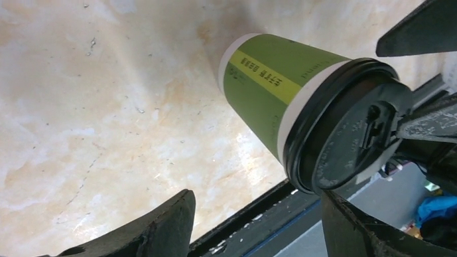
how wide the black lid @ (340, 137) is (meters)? Roughly 0.079 meters
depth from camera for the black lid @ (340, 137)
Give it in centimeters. Roughly 14.4 centimeters
